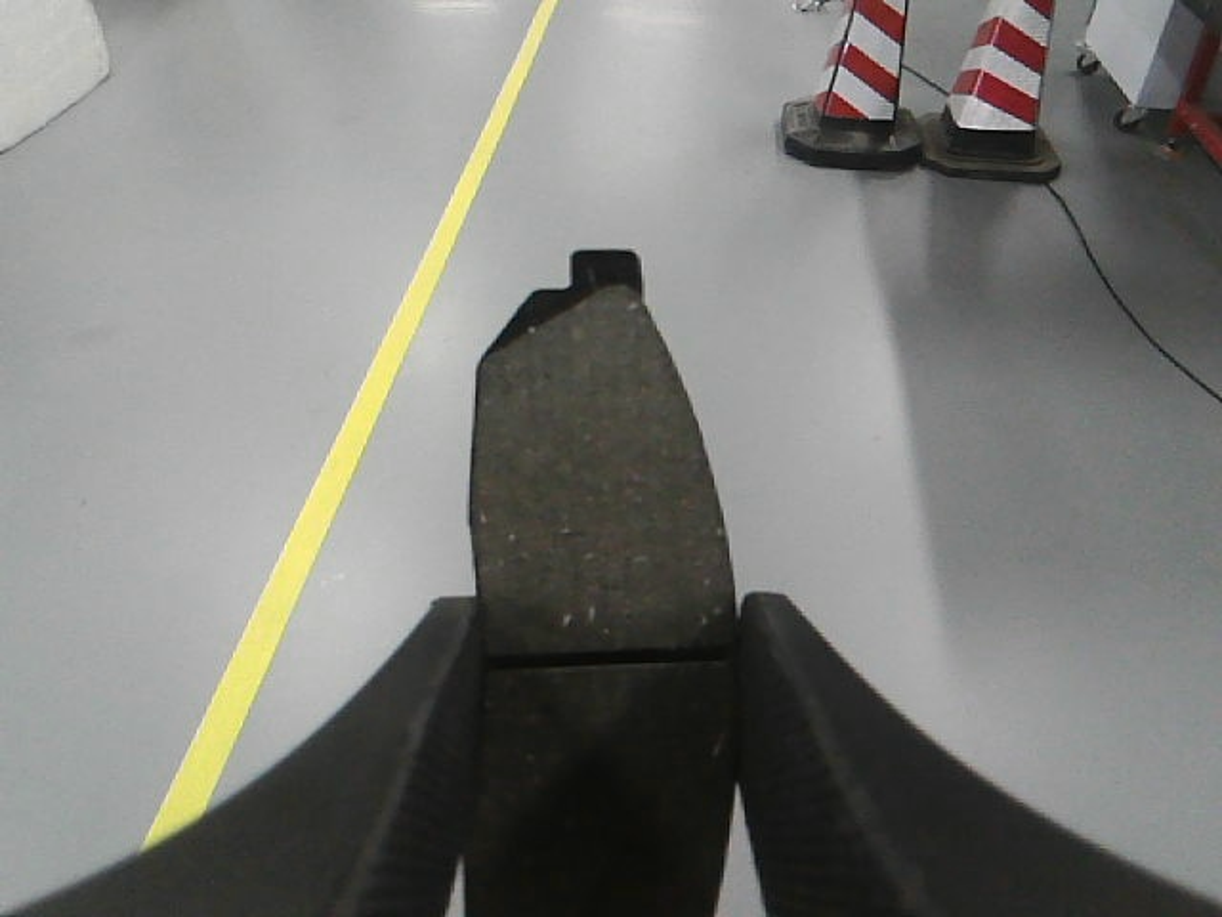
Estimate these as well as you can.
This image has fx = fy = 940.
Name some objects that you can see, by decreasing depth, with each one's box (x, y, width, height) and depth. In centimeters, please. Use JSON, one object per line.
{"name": "white object", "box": [1085, 0, 116, 109], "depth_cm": 266.5}
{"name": "white object", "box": [0, 0, 109, 151], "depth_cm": 263.6}
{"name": "red metal frame", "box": [1169, 25, 53, 139], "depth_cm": 257.5}
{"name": "red and white traffic cone", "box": [781, 0, 139, 170], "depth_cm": 256.0}
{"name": "red and white traffic cone", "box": [920, 0, 140, 181], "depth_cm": 253.8}

